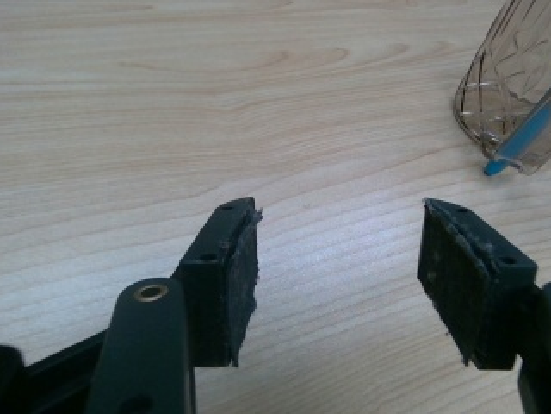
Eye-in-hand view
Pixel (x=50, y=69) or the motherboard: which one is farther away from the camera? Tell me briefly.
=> The camera can't see the motherboard from here.
